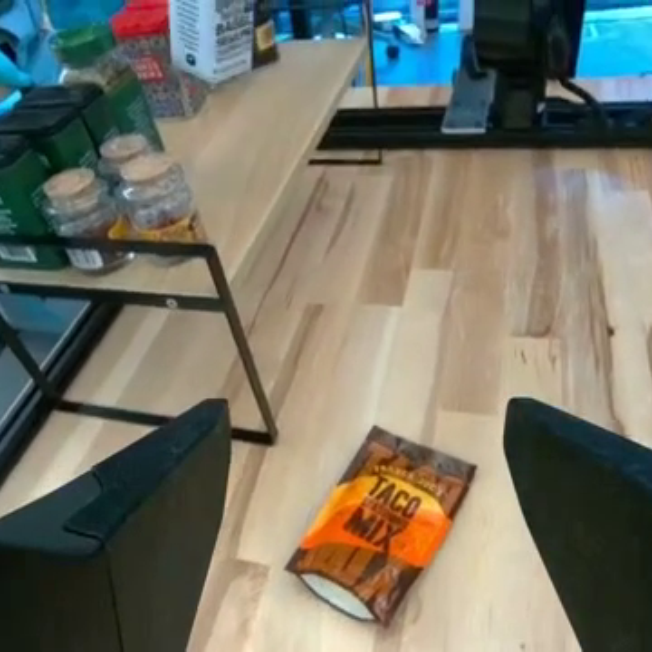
the orange taco mix packet near (381, 522) width estimate: 7.8 cm
viewer distance to the orange taco mix packet near (381, 522): 37.0 cm
